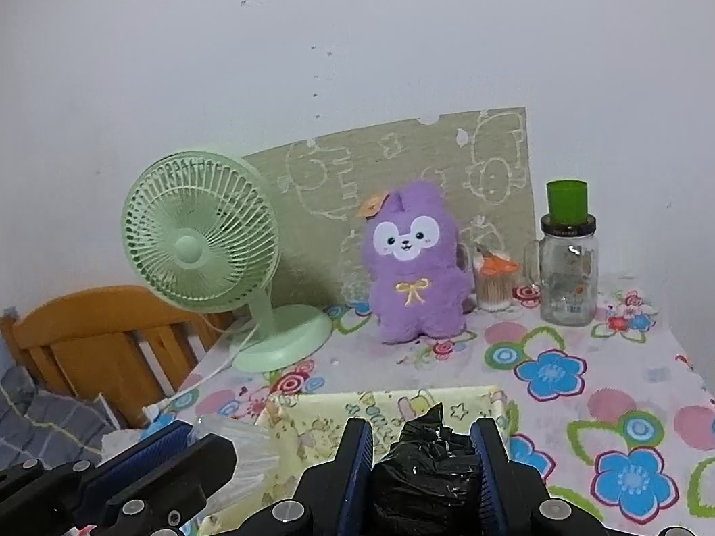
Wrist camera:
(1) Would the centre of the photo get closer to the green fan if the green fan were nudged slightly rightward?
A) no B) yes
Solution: B) yes
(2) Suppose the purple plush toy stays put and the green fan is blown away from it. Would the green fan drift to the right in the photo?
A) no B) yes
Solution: A) no
